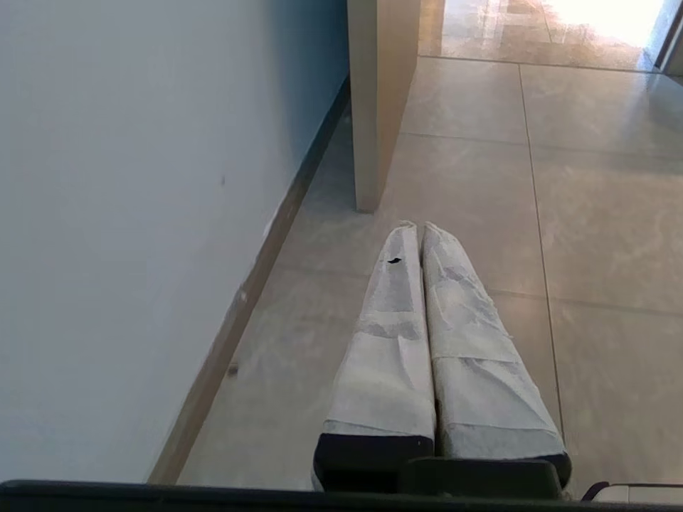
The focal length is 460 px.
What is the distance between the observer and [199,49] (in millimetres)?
670

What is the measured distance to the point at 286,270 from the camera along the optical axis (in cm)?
103.0

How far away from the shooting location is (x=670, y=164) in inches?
49.64

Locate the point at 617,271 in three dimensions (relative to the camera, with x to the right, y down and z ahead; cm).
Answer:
(61.0, 3.4, 98.3)

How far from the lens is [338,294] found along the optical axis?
976 mm

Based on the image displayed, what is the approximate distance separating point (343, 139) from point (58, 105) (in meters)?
1.020

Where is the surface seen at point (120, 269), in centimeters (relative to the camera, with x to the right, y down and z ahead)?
(-25.7, 1.6, 56.1)

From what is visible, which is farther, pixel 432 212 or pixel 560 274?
pixel 432 212

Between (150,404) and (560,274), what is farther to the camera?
(560,274)

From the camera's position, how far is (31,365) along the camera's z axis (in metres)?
0.452

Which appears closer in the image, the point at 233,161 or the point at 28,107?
the point at 28,107

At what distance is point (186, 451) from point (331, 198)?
68.8 cm

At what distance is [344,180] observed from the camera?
1262 millimetres

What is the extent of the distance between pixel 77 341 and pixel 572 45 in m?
2.112

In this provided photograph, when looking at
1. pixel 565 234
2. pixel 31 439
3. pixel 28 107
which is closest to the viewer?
pixel 28 107

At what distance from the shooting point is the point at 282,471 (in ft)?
2.372

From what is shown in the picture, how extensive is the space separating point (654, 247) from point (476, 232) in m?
0.415

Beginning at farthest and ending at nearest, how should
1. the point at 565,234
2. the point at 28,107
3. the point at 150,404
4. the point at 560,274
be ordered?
the point at 565,234 > the point at 560,274 > the point at 150,404 > the point at 28,107

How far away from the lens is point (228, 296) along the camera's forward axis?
86.5cm

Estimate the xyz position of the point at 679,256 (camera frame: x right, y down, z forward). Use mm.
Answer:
(773, 1, 1005)

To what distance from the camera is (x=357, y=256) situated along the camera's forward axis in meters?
1.054

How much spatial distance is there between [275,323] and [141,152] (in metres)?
0.453

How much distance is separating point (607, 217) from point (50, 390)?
3.825ft
